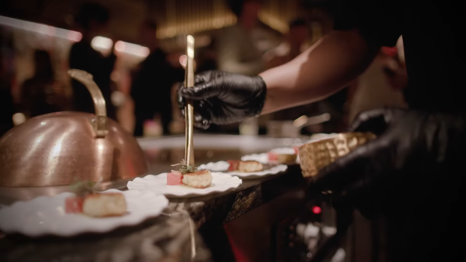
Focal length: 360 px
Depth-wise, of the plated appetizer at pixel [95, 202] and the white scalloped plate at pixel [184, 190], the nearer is the plated appetizer.
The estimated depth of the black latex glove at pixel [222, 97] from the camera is 628 millimeters.
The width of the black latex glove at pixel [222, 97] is 93 millimeters.
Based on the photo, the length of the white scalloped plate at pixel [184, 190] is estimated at 154 millimeters.
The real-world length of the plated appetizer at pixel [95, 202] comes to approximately 62 millimeters.
